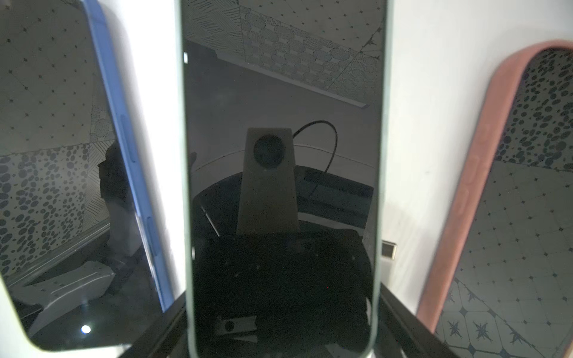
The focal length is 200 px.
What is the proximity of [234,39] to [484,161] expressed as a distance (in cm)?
11.3

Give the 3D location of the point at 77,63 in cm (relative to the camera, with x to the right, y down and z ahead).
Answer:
(-7.9, -4.0, 7.7)

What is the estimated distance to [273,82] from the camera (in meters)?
0.080

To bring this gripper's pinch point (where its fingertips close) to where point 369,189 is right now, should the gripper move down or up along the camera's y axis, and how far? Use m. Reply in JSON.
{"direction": "up", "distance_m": 0.045}

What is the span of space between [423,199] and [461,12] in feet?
0.248

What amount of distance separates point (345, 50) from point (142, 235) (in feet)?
0.378

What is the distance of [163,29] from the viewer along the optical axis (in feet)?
0.270

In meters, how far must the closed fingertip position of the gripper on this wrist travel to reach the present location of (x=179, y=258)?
0.054

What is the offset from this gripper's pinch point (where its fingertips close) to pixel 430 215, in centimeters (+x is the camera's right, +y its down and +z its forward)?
(7.1, -3.2, 0.3)

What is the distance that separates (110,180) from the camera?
0.085 metres

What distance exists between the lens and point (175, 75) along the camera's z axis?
0.279ft

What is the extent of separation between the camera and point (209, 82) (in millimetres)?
79

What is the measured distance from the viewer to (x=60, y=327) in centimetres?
9.6

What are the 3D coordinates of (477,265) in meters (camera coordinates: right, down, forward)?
(0.091, 0.039, 0.093)

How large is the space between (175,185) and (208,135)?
3.0cm

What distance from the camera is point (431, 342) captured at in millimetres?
63

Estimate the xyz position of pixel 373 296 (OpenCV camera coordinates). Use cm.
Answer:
(3.6, 4.6, 8.0)

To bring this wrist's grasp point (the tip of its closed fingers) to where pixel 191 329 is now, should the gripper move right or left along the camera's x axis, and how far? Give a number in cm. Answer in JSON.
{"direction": "left", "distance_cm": 3.5}

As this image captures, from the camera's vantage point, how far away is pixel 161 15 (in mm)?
81

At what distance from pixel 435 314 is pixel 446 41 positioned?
11.7 cm

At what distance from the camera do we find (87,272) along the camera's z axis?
0.092 metres

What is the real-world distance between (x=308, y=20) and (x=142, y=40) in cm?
6.9
